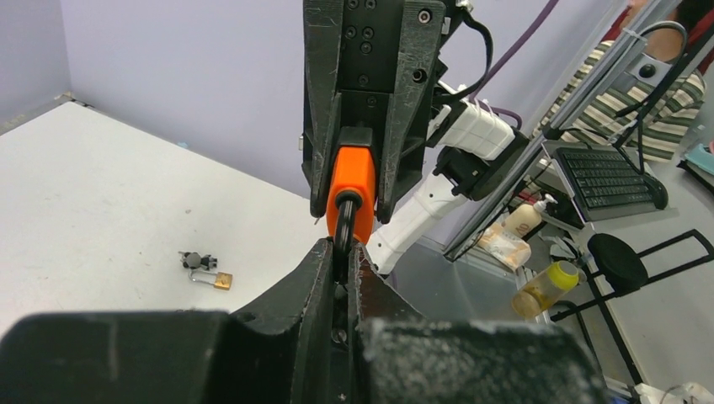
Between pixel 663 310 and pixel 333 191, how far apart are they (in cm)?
272.1

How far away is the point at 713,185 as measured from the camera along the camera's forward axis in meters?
2.02

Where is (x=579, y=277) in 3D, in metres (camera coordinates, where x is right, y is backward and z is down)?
(0.506, -0.814, 0.160)

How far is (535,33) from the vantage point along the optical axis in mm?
709

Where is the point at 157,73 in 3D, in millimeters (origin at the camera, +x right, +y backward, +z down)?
(-448, -821, -302)

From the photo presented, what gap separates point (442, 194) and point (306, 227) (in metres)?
0.37

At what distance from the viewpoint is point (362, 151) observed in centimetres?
16.9

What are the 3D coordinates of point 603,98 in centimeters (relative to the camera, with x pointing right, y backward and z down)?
(45.7, -66.3, -19.8)

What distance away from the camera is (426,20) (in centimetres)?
18.7

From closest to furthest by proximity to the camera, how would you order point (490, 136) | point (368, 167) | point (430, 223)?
point (368, 167)
point (490, 136)
point (430, 223)

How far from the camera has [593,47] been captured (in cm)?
71.0

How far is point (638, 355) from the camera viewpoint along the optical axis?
6.977 ft

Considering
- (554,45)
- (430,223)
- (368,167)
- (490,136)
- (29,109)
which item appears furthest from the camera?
(29,109)

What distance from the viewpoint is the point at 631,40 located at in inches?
23.58

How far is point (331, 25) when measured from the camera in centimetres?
19.0

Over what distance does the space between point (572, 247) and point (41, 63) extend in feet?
10.12

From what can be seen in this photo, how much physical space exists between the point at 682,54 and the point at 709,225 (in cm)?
207.5

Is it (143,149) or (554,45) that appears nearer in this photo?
(554,45)

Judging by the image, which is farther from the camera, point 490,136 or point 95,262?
point 95,262

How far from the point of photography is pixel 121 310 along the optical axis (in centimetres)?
56.5

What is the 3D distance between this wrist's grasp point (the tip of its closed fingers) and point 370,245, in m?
0.48

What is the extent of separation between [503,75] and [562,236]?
2.45m

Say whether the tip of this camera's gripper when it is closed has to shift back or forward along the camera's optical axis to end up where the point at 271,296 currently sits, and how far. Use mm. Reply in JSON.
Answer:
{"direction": "back", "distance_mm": 61}

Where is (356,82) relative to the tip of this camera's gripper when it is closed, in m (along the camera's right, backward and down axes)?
(0.006, -0.057, -0.087)

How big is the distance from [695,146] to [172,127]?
2809 millimetres

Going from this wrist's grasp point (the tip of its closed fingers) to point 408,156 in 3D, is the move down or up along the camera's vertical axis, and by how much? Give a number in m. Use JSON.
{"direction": "up", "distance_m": 0.046}

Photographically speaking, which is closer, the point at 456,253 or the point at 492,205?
the point at 492,205
